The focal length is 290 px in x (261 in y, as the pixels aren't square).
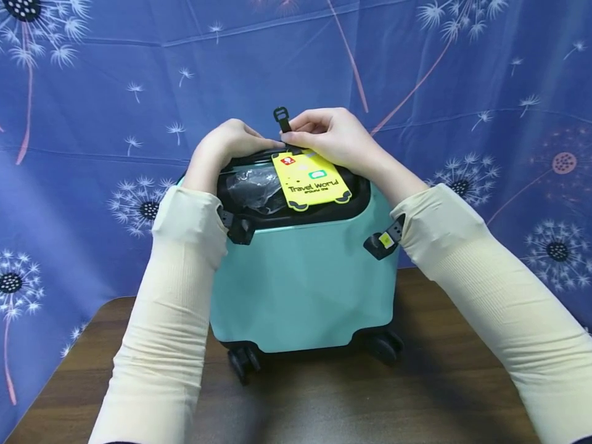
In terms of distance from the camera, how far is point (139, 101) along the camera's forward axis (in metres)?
0.446

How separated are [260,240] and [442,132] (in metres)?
0.409

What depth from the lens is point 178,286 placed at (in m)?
0.241

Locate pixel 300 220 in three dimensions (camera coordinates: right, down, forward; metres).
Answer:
(0.005, -0.003, 0.353)

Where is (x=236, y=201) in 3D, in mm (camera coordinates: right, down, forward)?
(-70, -27, 336)

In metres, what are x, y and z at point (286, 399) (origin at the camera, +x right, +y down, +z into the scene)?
(-0.017, 0.334, 0.484)

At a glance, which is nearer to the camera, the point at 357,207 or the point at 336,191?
the point at 336,191

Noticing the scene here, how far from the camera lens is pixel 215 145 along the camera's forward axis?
0.294 m

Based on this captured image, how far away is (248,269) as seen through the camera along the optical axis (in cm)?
38.9

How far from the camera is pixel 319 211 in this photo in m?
0.348

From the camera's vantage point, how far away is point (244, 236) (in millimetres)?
324

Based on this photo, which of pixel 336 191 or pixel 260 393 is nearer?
pixel 336 191

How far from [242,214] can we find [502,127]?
537 millimetres

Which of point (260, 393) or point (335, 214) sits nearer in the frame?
point (335, 214)

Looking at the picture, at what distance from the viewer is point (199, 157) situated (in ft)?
0.950

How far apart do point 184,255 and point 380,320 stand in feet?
1.168

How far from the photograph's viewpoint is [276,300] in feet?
1.399

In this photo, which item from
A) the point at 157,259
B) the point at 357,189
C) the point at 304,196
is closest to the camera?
the point at 157,259

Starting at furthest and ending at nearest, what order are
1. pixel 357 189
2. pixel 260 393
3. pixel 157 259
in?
pixel 260 393 → pixel 357 189 → pixel 157 259

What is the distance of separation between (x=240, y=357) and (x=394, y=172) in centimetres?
44.3

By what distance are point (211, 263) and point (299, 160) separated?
16.9 cm

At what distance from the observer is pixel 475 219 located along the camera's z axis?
0.250m

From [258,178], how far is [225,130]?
0.223ft
